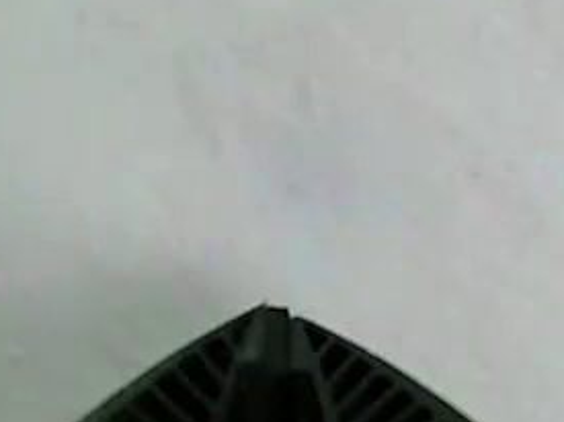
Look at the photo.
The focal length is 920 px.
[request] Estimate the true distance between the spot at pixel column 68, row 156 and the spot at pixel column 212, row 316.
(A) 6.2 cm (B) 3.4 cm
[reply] (B)
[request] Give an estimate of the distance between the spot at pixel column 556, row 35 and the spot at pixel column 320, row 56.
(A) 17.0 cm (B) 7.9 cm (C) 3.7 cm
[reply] (C)
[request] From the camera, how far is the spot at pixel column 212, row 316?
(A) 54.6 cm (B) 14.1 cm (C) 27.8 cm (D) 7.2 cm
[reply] (B)
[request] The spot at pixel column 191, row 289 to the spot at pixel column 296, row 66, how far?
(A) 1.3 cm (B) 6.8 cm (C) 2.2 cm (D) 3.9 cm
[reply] (D)
